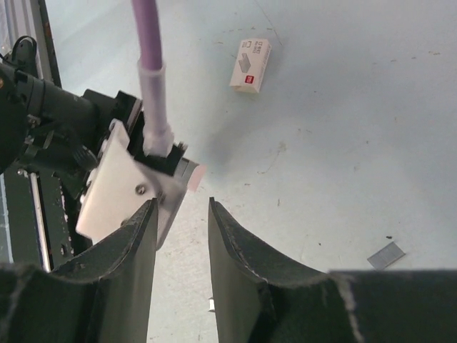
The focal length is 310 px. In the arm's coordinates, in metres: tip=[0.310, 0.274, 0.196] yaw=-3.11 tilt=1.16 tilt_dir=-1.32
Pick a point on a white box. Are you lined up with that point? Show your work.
White box: at (255, 46)
Where the gripper would land, going straight down: (263, 223)
Offset right in the picture ~ 0.007 m (as if seen from straight overhead; perspective puts the point's pixel left of the landing spot)
Offset up in the picture ~ 0.184 m
Picture right, in the arm's axes = (cos(yaw), sin(yaw)) = (cos(-3.11), sin(-3.11)) = (-1.000, -0.032)
Picture up, in the arm's axes = (-sin(yaw), cos(yaw)) = (0.032, -1.000)
Move = offset right * picture right + offset up * picture up = 0.007 * (-1.000, -0.032) + 0.184 * (0.032, -1.000) = (-0.001, -0.184) m
Goal = tip + move = (0.310, 0.274) + (-0.001, -0.184) = (0.309, 0.090) m
Distance to move = sqrt((-0.001)**2 + (-0.184)**2) = 0.184 m
Lined up (within 0.02 m)? 0.184 >= 0.02, so no
